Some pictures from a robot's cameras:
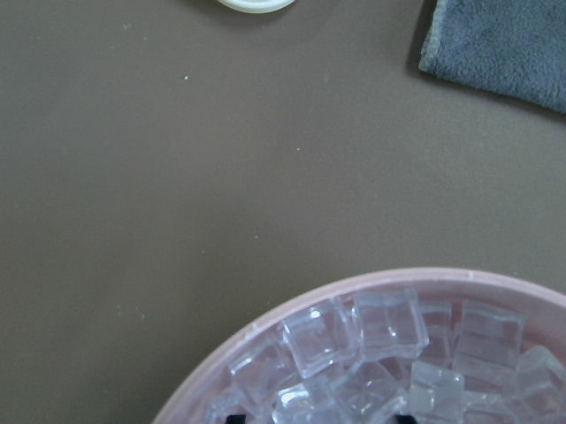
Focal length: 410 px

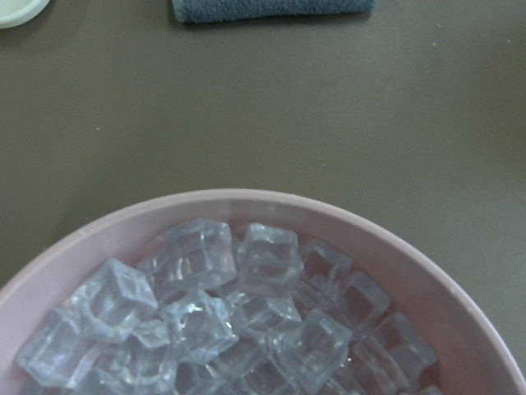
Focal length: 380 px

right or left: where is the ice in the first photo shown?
Right

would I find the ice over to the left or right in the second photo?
Left

